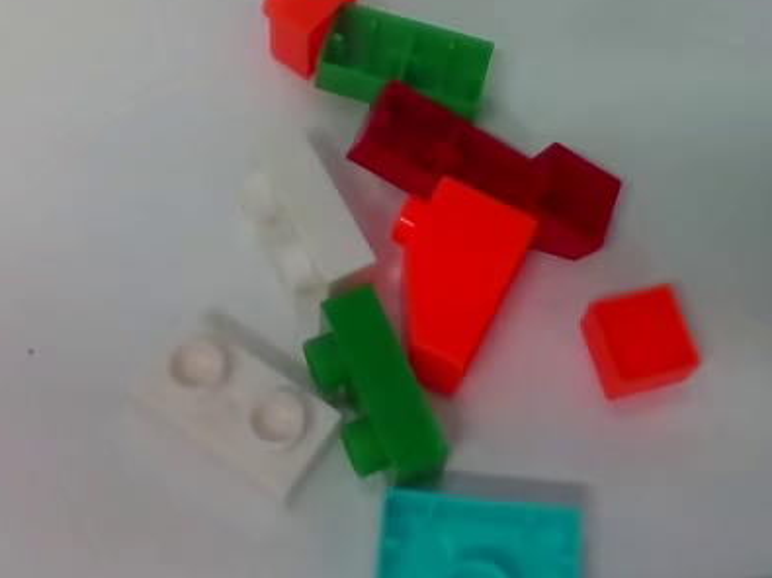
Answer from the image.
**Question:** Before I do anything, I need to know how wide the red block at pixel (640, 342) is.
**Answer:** Roughly 1.8 cm.

